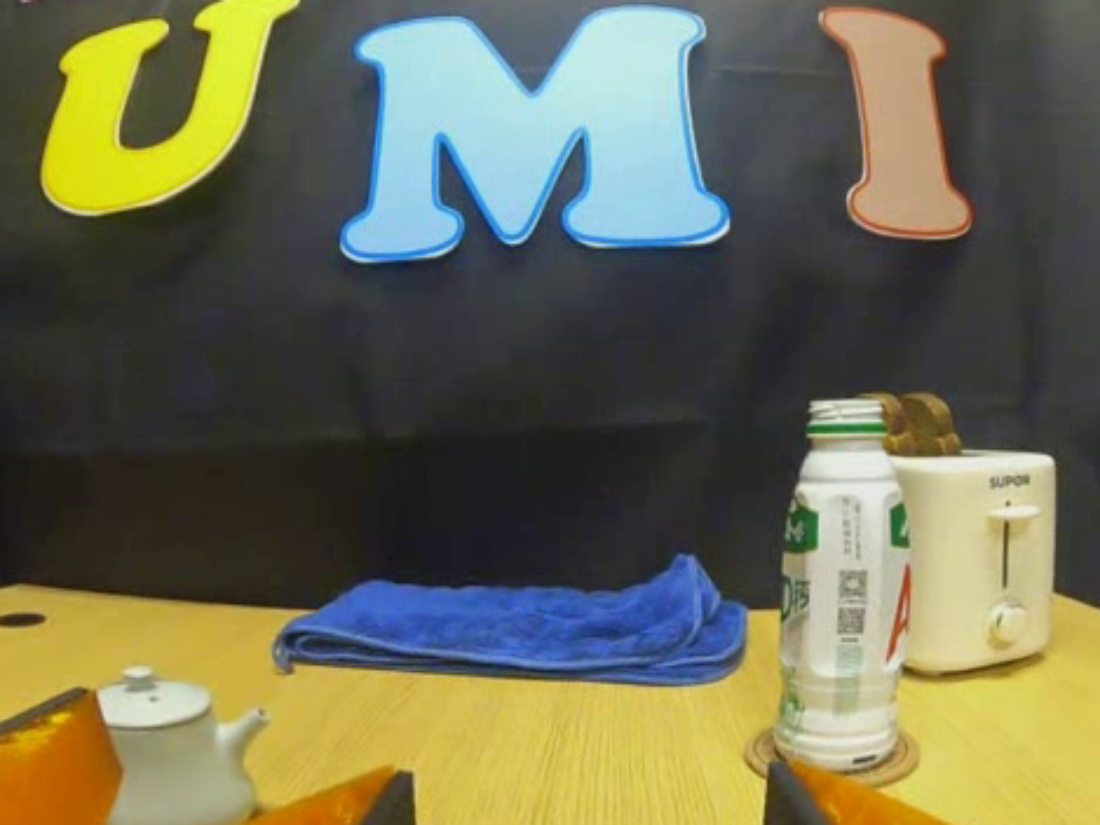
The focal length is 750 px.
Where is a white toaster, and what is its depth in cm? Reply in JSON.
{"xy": [983, 493], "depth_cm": 44.9}
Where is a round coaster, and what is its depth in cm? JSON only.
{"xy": [890, 769], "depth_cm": 33.3}
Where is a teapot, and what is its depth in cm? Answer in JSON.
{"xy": [179, 751], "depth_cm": 24.1}
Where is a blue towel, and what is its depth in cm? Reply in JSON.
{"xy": [648, 633], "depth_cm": 54.6}
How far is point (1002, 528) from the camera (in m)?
0.449
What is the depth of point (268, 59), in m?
0.665
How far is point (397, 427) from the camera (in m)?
0.701
